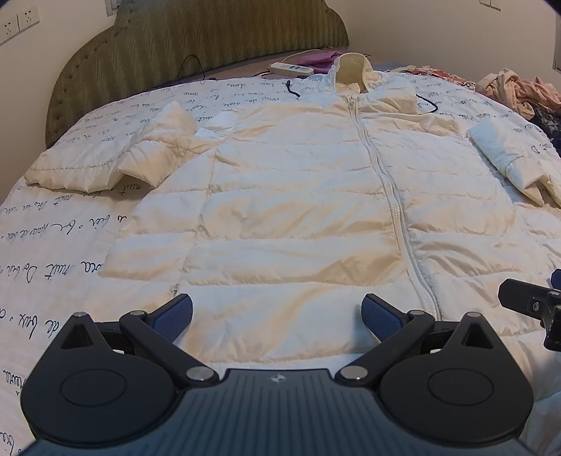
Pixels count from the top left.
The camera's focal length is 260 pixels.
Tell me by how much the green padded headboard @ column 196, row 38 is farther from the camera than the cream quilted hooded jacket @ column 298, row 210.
About 65.0 cm further away.

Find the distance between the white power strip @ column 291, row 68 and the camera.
Around 83.9 cm.

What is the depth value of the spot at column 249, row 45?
Somewhere near 109.8 cm.

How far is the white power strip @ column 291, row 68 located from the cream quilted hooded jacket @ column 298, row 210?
Straight line: 84.8 cm.

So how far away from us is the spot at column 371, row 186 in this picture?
Roughly 25.3 cm.

